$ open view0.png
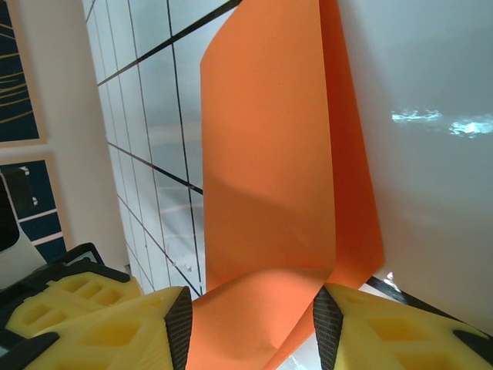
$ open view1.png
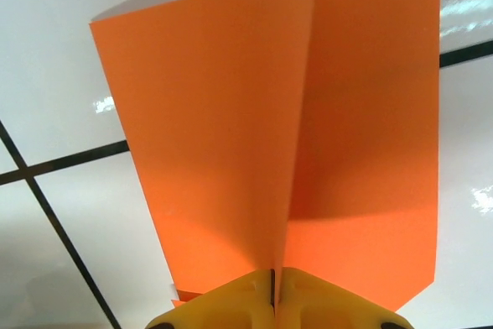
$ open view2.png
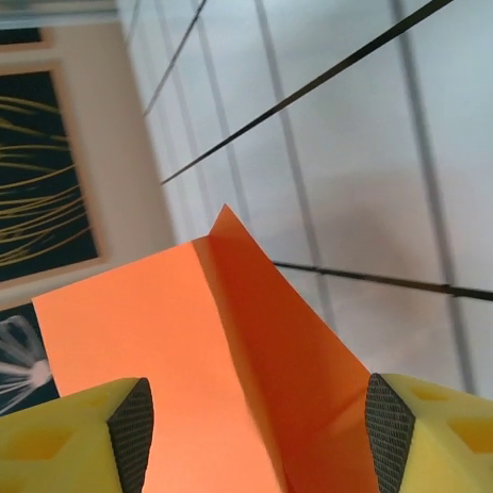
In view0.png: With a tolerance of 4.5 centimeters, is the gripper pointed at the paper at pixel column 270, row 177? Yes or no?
yes
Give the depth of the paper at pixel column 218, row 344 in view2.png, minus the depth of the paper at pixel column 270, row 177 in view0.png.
3.0 centimeters
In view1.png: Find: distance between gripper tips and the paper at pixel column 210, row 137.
approximately 4.8 centimeters
